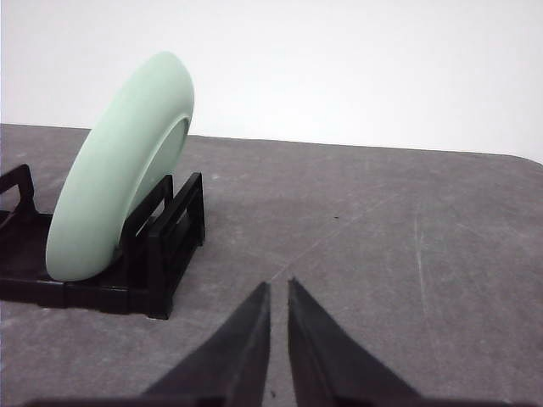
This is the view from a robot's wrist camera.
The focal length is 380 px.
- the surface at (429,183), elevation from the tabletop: 0 mm
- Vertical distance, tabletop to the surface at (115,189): 117 mm
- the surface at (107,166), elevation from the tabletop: 133 mm
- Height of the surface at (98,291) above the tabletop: 19 mm
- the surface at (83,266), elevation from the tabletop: 60 mm
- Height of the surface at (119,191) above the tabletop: 114 mm
